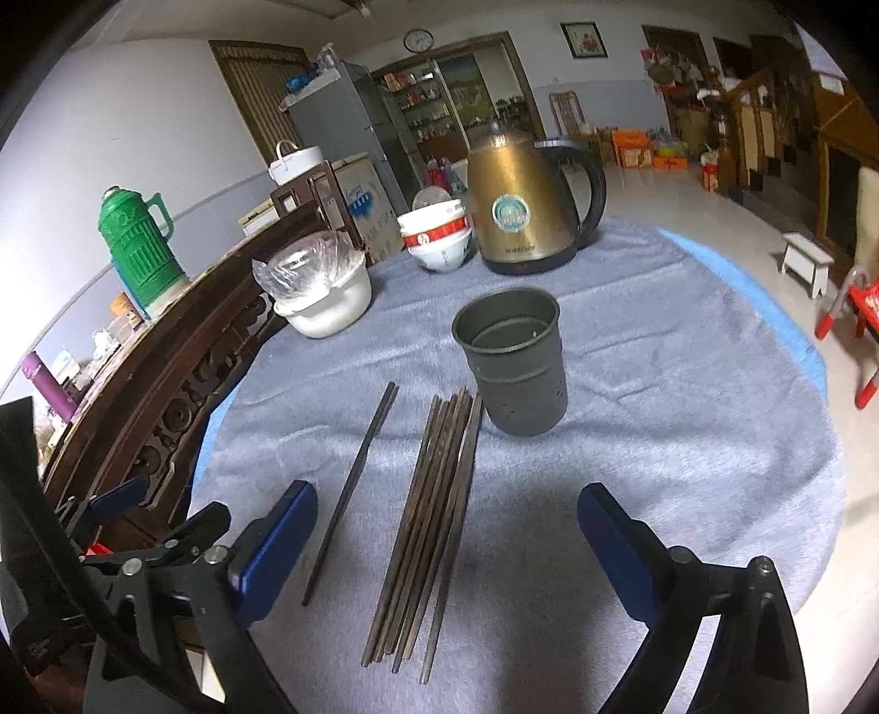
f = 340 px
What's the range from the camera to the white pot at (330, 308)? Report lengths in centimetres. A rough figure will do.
roughly 49 centimetres
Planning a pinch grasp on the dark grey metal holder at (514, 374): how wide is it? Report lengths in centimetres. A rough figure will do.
roughly 7 centimetres
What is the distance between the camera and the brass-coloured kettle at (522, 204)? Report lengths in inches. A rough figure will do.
roughly 15 inches
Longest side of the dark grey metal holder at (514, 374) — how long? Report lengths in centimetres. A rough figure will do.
roughly 12 centimetres
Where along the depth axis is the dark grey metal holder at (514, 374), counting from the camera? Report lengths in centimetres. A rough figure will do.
roughly 23 centimetres
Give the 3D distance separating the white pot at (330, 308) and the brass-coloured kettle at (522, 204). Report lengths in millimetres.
roughly 320 millimetres
